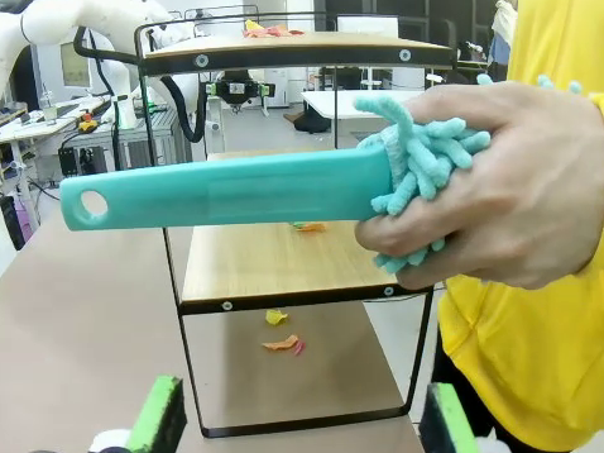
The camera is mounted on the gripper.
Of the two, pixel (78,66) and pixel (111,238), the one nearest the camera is pixel (111,238).
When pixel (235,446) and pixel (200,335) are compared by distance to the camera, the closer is pixel (235,446).
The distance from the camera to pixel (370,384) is 18in.
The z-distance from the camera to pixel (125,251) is 29in.
